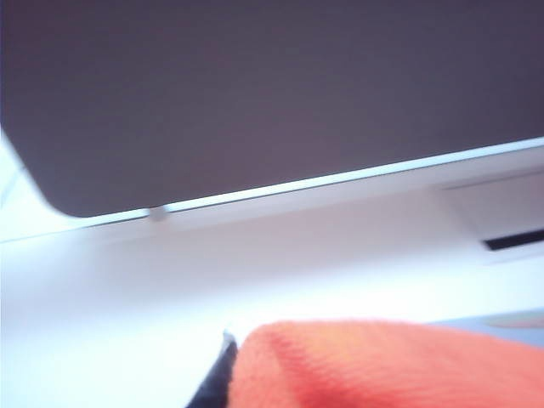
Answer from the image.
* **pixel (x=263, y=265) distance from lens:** 37.4 centimetres
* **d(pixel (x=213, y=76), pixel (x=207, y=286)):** 19.1 centimetres
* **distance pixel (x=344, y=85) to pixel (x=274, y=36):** 8.1 centimetres
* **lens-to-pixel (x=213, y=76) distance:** 33.6 centimetres
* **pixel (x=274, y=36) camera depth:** 32.3 centimetres
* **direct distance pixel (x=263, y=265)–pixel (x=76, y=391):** 18.1 centimetres
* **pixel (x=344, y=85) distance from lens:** 36.3 centimetres
